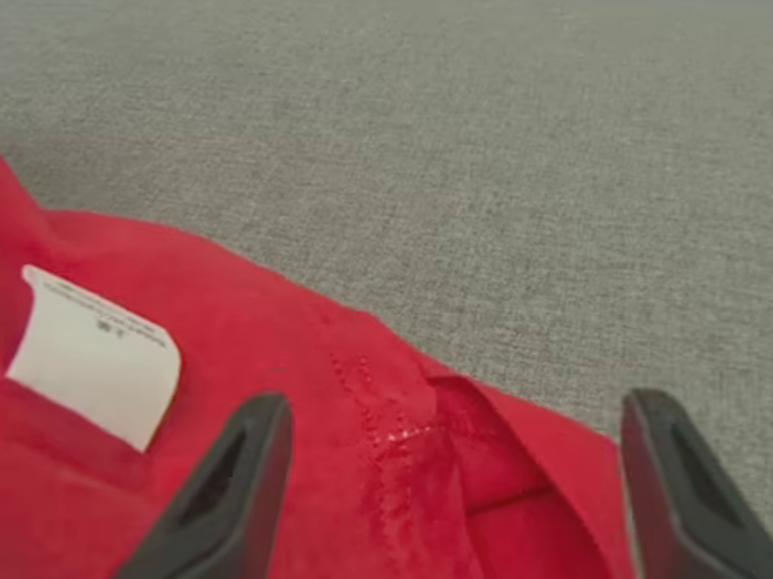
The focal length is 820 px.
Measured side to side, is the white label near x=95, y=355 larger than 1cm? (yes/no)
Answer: Yes.
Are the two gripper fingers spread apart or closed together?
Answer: The gripper fingers are spread apart.
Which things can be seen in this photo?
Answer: A red piece of fabric with a white tag, a grey woven surface and two dark gripper fingers are in view.
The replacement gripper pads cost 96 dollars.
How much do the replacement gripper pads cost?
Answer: 96 dollars
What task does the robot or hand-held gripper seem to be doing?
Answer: It seems to be handling cloth, perhaps getting ready to grasp or fold it.
